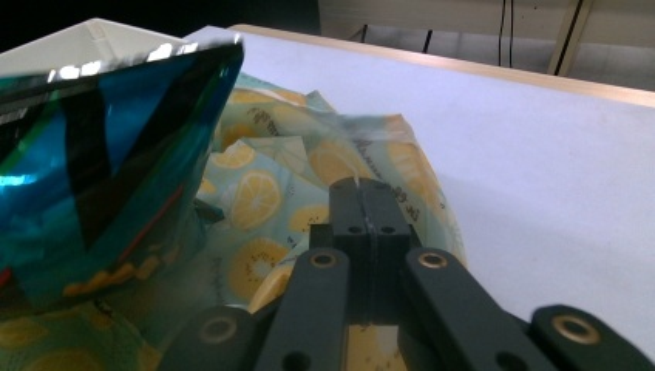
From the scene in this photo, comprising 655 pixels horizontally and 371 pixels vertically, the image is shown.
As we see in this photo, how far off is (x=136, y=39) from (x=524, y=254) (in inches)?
19.11

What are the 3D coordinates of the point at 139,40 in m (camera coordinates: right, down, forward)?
(-0.236, -0.182, 0.421)

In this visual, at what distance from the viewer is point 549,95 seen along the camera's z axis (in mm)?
306

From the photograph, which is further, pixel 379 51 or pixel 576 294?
pixel 379 51

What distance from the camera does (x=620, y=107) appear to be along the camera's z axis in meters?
0.28

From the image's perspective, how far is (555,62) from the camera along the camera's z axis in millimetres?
1252

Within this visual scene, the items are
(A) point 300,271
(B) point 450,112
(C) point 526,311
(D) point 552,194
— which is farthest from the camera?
(B) point 450,112

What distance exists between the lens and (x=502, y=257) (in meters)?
0.21

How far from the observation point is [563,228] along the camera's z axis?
213 mm

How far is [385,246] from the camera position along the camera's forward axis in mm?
81

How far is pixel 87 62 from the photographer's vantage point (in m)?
0.50

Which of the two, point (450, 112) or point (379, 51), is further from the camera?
point (379, 51)

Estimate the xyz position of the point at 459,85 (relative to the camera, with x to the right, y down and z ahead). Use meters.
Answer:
(0.135, -0.101, 0.342)

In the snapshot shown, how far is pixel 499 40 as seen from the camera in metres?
1.29

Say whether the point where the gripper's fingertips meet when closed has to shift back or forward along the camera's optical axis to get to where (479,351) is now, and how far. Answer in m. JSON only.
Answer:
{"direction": "back", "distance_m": 0.064}

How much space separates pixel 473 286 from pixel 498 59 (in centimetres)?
157.7

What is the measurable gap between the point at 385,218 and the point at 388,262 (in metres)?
0.01

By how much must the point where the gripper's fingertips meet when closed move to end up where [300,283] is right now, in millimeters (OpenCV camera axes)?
(-14, 12, -50)

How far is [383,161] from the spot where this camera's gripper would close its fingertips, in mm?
35

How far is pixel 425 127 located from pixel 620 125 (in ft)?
0.49

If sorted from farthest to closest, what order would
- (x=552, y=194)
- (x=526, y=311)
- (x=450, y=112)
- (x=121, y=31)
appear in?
(x=121, y=31) → (x=450, y=112) → (x=552, y=194) → (x=526, y=311)

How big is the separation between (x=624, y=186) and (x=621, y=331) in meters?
0.11

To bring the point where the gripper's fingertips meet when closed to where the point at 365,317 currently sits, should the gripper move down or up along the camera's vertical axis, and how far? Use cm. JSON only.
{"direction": "down", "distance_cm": 2.6}

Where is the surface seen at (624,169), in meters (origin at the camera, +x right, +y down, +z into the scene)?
(0.210, -0.011, 0.235)

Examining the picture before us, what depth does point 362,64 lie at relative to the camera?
0.41 metres

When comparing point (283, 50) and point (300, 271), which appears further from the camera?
point (283, 50)

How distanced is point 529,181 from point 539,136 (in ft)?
0.18
